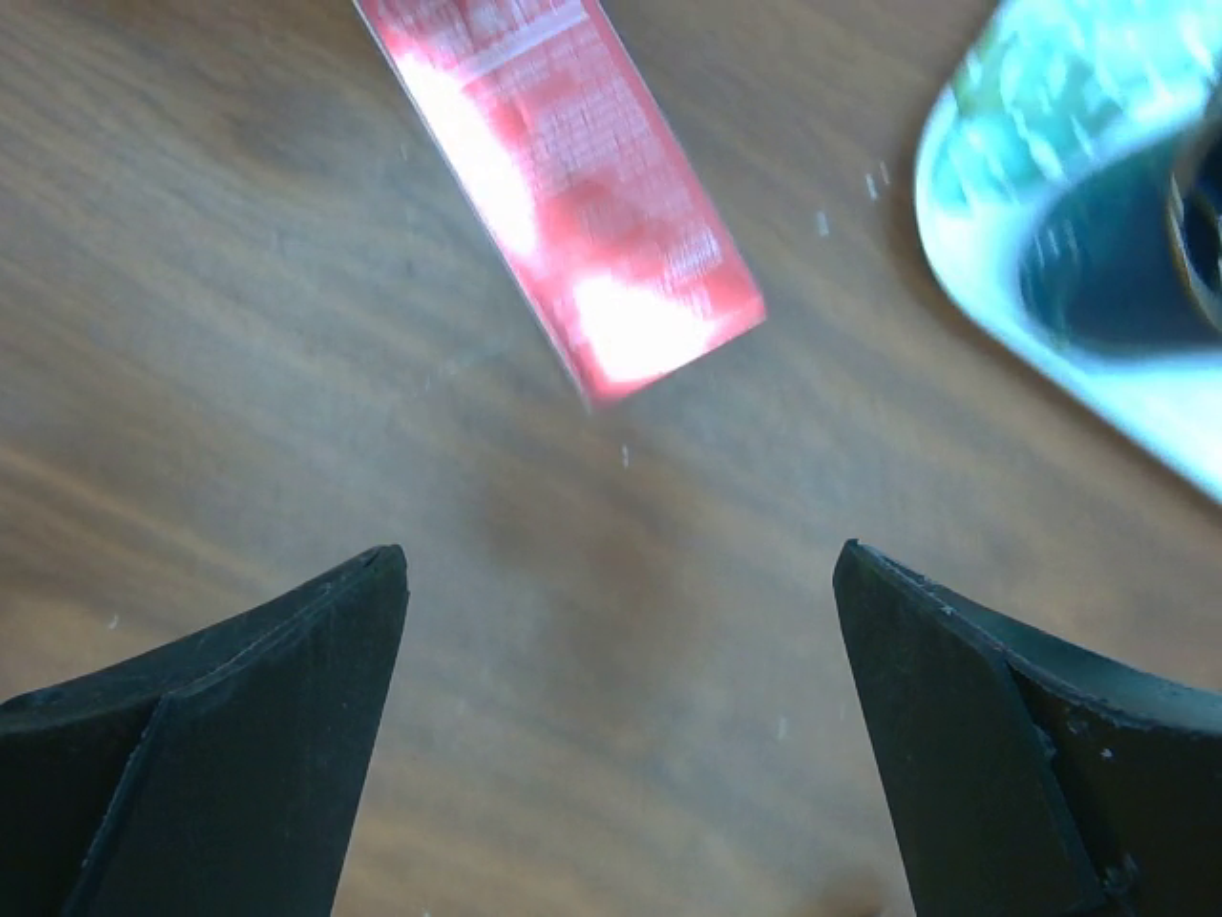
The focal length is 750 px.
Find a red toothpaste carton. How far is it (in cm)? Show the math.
Position in the image: (541, 113)
Edges: (477, 209), (655, 105)
Apparent span = √((655 - 477)² + (209 - 105)²) = 206 px
True span ≈ 5.5 cm
Depth = focal length × true span / apparent span = 750 × 5.5 / 206 = 20.0 cm
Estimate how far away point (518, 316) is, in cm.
24.0
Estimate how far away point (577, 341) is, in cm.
20.2
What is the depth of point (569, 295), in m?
0.201
